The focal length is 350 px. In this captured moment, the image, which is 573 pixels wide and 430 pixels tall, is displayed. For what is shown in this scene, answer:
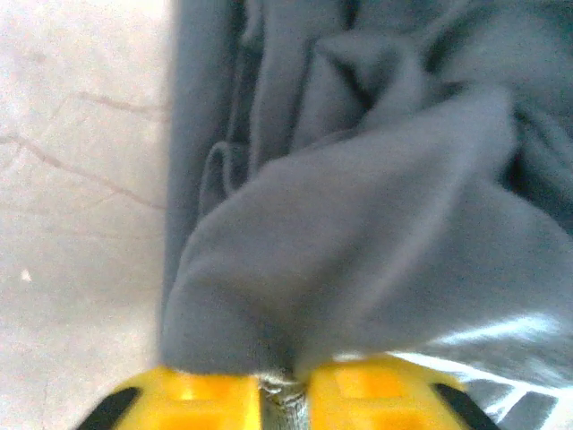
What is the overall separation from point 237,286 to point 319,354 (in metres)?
0.022

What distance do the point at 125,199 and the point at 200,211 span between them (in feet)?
0.061

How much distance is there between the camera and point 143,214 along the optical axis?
9.0 centimetres

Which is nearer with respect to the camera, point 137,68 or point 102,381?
point 137,68

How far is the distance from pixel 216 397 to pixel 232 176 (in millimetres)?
48

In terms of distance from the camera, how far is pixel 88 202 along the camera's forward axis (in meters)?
0.083

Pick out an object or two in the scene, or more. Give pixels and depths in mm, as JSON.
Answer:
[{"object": "t-shirt", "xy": [376, 224], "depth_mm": 72}]

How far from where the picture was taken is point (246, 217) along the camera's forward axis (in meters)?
0.074

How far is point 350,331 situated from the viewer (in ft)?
0.237

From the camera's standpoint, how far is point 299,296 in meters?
0.073

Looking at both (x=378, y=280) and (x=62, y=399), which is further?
(x=62, y=399)

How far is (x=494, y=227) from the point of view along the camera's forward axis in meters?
0.073

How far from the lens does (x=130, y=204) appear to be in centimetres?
8.7

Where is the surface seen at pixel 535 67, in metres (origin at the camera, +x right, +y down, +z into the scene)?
(0.061, -0.036, 0.083)

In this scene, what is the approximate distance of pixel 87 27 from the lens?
7.1 centimetres

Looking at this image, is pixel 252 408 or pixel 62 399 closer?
pixel 252 408

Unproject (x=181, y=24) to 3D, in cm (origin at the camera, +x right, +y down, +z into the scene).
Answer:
(-2.2, -4.3, 7.8)
